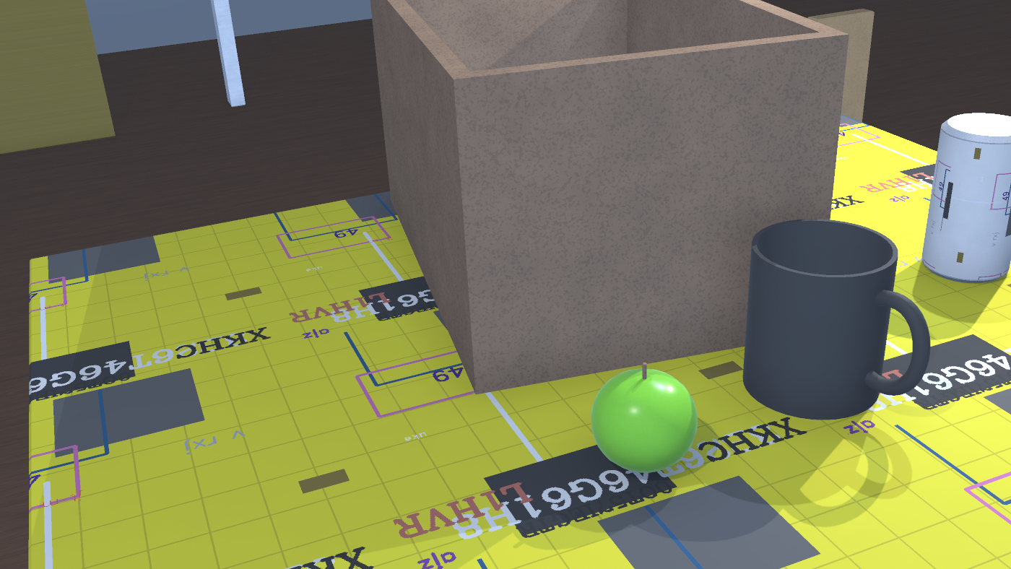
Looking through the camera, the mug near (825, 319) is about six hundred twenty-five millimetres away.
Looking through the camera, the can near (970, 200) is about seven hundred eighty-four millimetres away.
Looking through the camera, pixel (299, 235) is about nine hundred sixty-five millimetres away.
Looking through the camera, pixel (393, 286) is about eight hundred fifty-nine millimetres away.
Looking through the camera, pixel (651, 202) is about six hundred seventy-four millimetres away.
